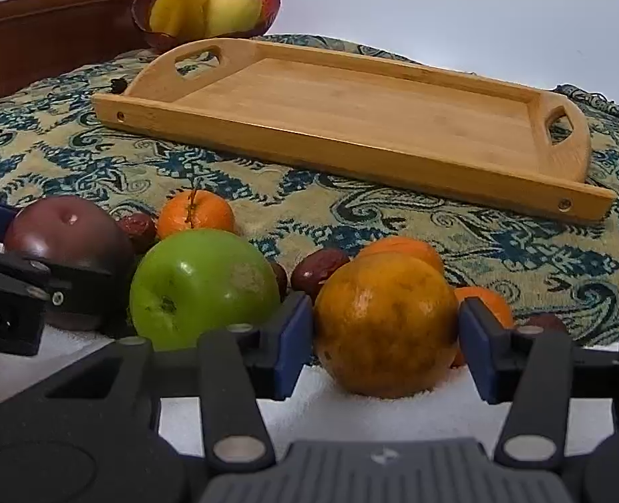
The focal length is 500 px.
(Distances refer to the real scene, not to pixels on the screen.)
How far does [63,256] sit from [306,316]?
112 millimetres

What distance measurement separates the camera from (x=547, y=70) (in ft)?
2.268

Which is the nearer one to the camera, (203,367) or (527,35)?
(203,367)

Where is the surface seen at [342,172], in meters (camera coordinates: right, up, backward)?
(0.021, 0.050, -0.312)

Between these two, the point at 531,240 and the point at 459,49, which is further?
the point at 459,49

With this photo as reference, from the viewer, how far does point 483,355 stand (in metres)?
0.103

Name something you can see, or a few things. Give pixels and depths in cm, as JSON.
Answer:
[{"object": "empty tray", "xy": [365, 109], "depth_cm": 40.7}]

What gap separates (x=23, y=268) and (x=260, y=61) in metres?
0.440

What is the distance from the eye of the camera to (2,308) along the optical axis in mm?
120

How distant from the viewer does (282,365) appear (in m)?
0.105

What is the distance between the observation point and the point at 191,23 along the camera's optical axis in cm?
57.9

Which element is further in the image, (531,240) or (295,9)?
(295,9)

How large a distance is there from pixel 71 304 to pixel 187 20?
50.8cm

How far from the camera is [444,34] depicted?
727 millimetres

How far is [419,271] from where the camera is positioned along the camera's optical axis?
0.138m

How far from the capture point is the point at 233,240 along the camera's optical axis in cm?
18.9

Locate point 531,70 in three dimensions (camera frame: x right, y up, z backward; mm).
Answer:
(352, 287, -701)

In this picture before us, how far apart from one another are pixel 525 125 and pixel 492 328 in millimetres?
358
